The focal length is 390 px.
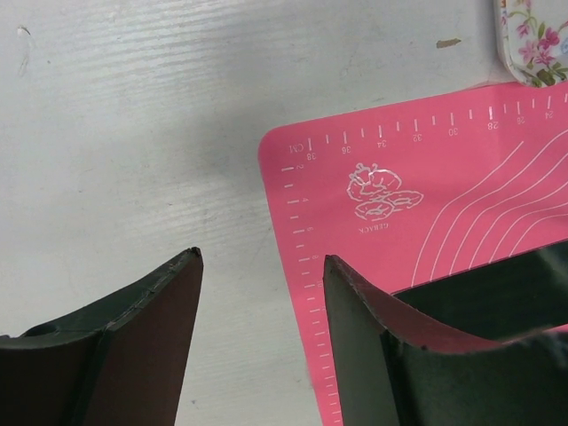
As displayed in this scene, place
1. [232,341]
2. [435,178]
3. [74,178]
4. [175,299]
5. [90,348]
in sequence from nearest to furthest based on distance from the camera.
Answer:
[90,348] → [175,299] → [74,178] → [435,178] → [232,341]

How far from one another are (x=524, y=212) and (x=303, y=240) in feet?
0.44

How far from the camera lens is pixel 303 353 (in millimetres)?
258

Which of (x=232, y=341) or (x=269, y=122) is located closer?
(x=269, y=122)

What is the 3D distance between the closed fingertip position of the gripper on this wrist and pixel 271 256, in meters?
0.08

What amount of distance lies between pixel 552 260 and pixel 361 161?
0.15 metres

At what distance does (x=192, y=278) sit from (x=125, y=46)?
4.59 inches

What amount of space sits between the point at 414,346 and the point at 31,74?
0.660 feet

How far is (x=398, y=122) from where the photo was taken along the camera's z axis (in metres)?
0.20

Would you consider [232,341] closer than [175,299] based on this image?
No

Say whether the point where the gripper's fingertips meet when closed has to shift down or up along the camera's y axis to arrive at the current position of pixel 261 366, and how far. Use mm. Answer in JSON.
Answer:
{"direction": "down", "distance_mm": 85}

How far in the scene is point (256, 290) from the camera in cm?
23.5

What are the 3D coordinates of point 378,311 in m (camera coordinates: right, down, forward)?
(0.022, 0.023, 0.088)

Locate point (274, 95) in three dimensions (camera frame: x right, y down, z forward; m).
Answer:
(-0.005, -0.059, 0.193)

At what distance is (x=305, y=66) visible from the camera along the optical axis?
0.620 feet

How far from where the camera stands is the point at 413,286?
0.25 metres

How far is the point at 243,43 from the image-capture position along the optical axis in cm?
18.2

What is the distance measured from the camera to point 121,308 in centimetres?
8.8

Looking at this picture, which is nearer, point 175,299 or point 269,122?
point 175,299

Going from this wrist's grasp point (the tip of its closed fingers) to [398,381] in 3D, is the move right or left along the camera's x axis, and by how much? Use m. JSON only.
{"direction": "right", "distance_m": 0.027}

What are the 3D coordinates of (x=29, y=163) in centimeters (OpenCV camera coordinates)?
(-13.0, -2.5, 19.2)

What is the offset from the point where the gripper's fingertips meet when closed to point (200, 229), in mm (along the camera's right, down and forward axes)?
(-38, -10, 67)

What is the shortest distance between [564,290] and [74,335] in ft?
0.97

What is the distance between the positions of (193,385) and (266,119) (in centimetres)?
18.5

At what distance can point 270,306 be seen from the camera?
24.1cm

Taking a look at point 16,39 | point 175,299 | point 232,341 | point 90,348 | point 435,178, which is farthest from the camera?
point 232,341

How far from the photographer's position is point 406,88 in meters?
0.20
